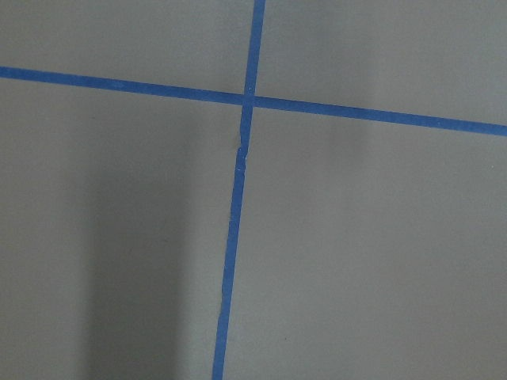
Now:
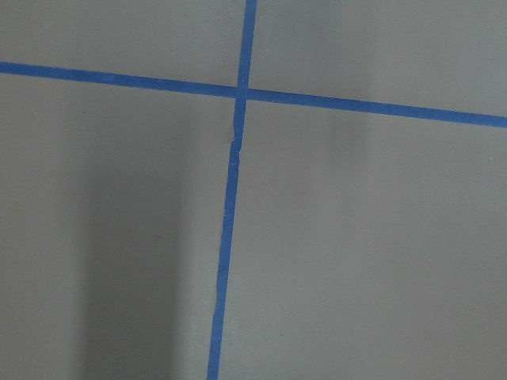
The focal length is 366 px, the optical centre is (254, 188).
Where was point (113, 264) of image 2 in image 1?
[121, 266]
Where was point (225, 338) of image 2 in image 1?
[230, 341]
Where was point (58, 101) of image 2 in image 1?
[68, 107]
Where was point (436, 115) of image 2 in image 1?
[438, 124]
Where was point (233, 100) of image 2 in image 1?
[239, 107]
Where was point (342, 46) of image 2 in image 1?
[347, 55]
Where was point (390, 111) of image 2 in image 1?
[393, 119]
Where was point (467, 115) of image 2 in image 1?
[469, 123]
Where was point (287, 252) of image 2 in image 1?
[292, 257]
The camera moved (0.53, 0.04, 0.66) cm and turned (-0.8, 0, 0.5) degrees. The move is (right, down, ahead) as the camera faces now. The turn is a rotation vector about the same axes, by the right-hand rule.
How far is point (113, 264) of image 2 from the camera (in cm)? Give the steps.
Same point in image 1: (121, 266)
Lens distortion: small
Corrected for the turn = (121, 266) rotated by (0.8, 0, -0.5) degrees = (122, 262)
Disparity in x = 122 - 113 = 9 px, too small to triangulate
Estimated depth ≈ 33.5 cm
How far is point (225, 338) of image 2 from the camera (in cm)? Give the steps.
Same point in image 1: (230, 341)
Lens distortion: small
Corrected for the turn = (230, 341) rotated by (0.8, 0, -0.5) degrees = (231, 335)
Disparity in x = 231 - 225 = 6 px, too small to triangulate
Estimated depth ≈ 34.1 cm
